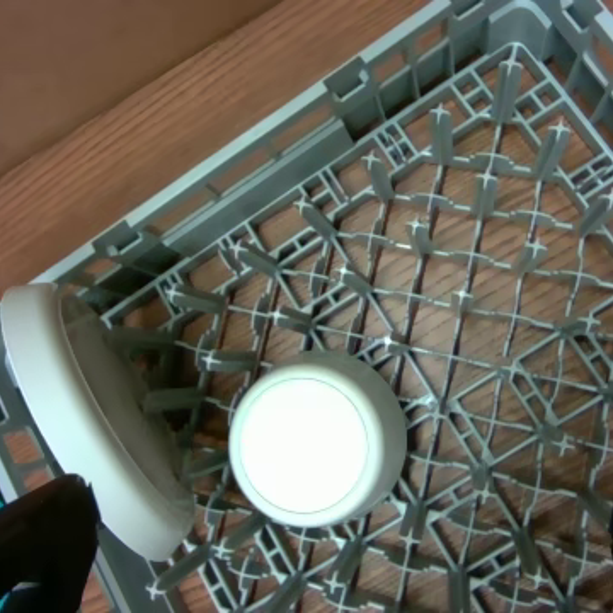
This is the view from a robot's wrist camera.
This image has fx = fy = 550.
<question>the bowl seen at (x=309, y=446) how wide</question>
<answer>Measured across, the bowl seen at (x=309, y=446) comes to 4.5 inches.</answer>
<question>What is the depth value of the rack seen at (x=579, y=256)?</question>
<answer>Measured from the camera, the rack seen at (x=579, y=256) is 16.0 inches away.</answer>
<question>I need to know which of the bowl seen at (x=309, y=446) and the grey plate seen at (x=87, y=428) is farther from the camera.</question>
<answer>Of the pair the bowl seen at (x=309, y=446) and the grey plate seen at (x=87, y=428), the one farther out is the bowl.</answer>
